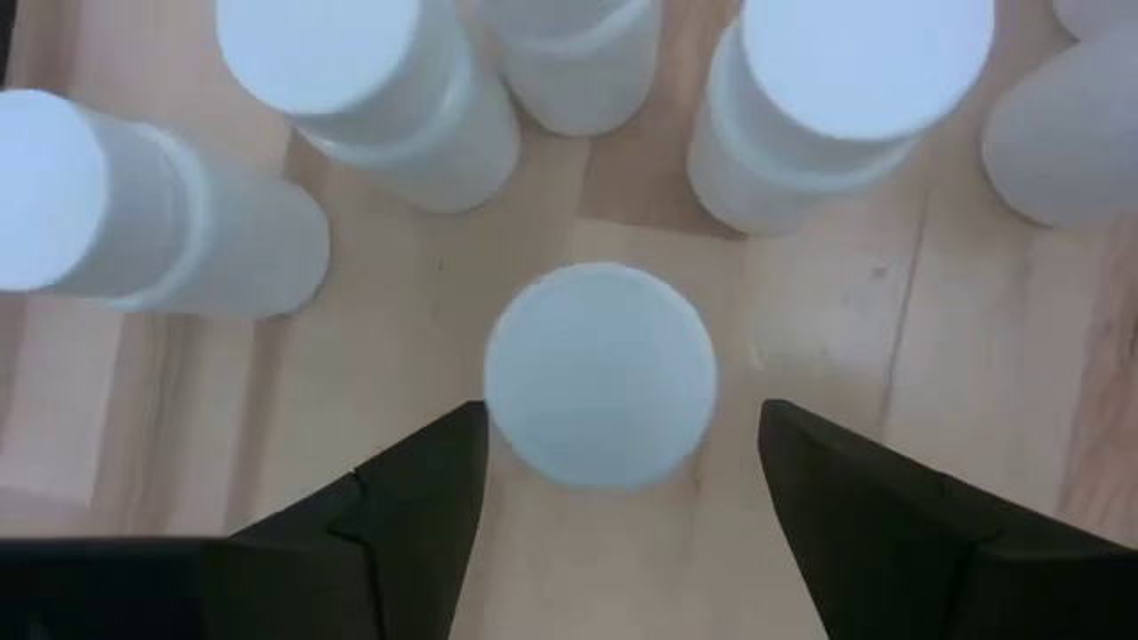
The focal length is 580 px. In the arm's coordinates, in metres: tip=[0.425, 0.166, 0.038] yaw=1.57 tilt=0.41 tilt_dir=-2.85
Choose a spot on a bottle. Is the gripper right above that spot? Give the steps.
Bottle: pixel (148, 230)
Going straight down, the gripper lands at: (627, 421)
Gap right in the picture ~ -0.088 m
Gap up in the picture ~ 0.036 m
Picture right, in the arm's axes = (cos(yaw), sin(yaw)) = (cos(1.57), sin(1.57)) = (0.001, 1.000)
Picture up, in the arm's axes = (-sin(yaw), cos(yaw)) = (-1.000, 0.001)
Move = gap right * picture right + gap up * picture up = -0.088 * (0.001, 1.000) + 0.036 * (-1.000, 0.001) = (-0.036, -0.088) m
Target = tip + move = (0.425, 0.166) + (-0.036, -0.088) = (0.389, 0.078) m
Distance to move = sqrt((-0.036)**2 + (-0.088)**2) = 0.095 m
Lined up (within 0.02 m)? 0.095 >= 0.02, so no
